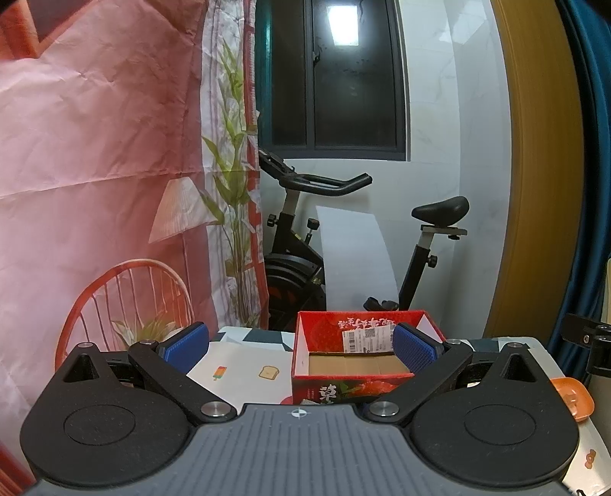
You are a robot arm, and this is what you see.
Camera distance of pixel column 243, row 51 in millimeters? Answer in JSON.
Answer:
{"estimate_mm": 774}
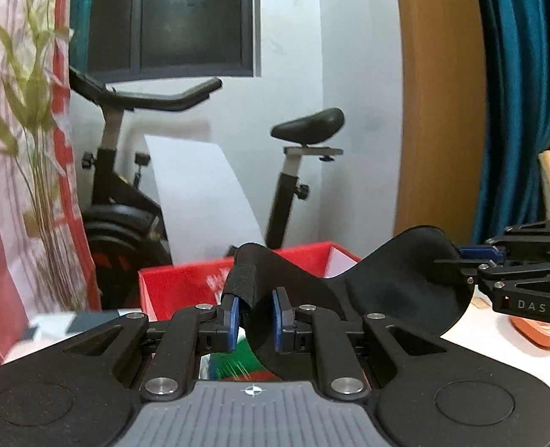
Camera distance of pixel column 319, row 173 in millimeters? Answer in JSON.
Answer:
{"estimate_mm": 1353}
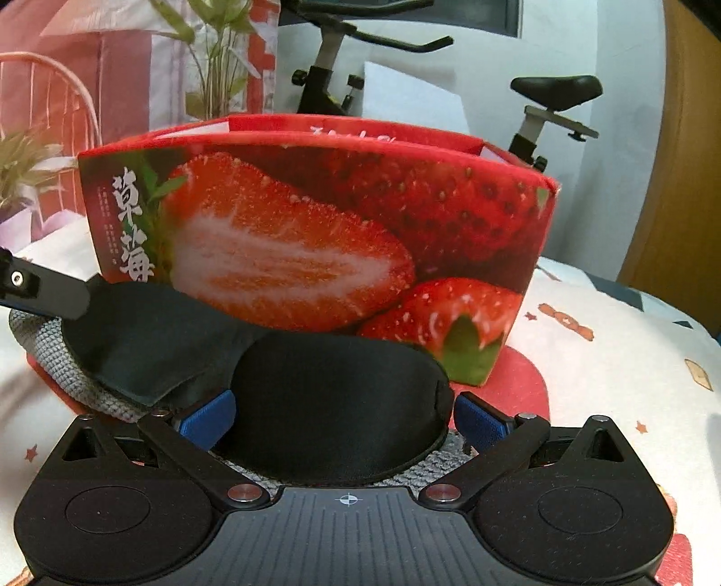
Camera distance of pixel column 230, row 299 in millimeters? Answer in JSON.
Answer:
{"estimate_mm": 200}
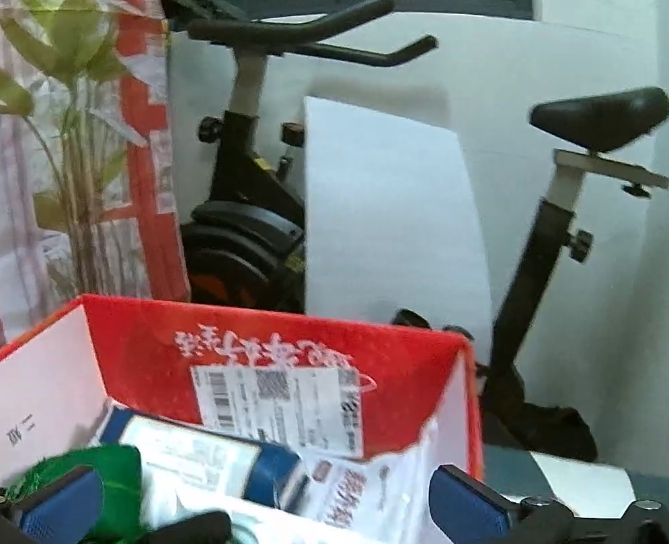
Camera distance of pixel column 568, row 15 in millimeters? Answer in JSON.
Answer:
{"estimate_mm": 885}
